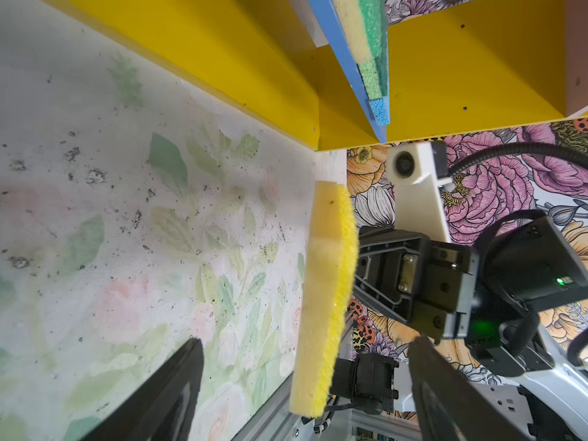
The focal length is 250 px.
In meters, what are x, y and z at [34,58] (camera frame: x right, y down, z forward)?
(-0.139, -0.082, 0.139)

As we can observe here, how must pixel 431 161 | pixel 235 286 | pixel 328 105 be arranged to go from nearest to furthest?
pixel 431 161 → pixel 235 286 → pixel 328 105

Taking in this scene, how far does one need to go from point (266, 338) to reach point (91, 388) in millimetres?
206

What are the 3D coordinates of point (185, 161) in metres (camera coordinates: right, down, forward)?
(-0.096, -0.050, 0.226)

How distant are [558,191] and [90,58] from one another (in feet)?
3.05

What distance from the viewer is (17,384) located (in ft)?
0.45

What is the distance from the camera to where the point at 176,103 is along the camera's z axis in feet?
0.71

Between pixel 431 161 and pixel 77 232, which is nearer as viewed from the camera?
pixel 77 232

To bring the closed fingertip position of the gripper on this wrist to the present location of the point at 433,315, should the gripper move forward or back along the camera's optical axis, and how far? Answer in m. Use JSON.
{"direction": "forward", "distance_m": 0.079}

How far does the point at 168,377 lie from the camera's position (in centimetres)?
7.4

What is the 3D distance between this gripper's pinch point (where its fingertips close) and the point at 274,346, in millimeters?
295

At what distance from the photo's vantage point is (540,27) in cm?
34.3

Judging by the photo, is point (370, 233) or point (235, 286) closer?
point (370, 233)

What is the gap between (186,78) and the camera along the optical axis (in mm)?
222

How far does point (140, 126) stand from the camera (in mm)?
190

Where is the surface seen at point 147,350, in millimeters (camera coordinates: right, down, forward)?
(-109, 91, 196)

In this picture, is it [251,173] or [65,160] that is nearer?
[65,160]

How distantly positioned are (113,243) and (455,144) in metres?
0.84

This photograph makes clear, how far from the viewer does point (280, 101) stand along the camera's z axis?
1.176 ft

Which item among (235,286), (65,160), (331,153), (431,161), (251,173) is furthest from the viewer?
(331,153)

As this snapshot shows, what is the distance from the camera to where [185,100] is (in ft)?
0.74

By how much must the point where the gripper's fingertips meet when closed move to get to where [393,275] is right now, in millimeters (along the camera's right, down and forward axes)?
(74, -7, 96)

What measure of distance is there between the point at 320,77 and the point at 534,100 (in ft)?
1.17

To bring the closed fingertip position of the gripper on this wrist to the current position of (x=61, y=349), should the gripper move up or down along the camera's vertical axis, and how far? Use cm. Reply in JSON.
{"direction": "down", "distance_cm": 2.1}

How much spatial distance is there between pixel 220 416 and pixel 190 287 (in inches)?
5.40

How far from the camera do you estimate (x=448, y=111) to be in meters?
0.40
